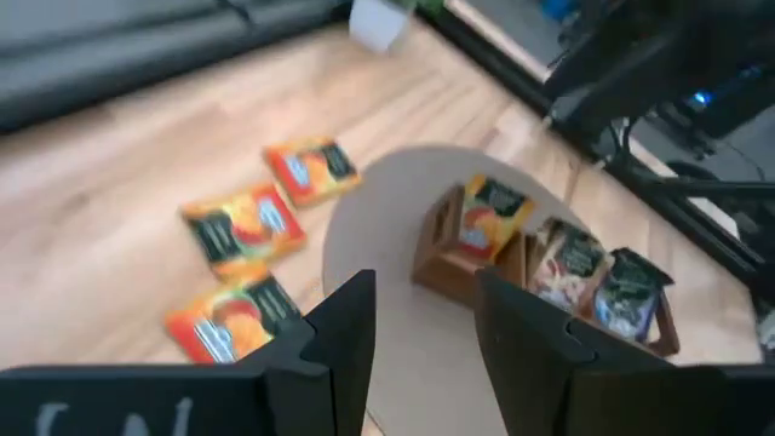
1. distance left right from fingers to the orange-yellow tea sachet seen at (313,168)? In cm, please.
Left: 8.3 cm.
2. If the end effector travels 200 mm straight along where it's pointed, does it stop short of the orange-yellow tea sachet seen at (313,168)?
Yes.
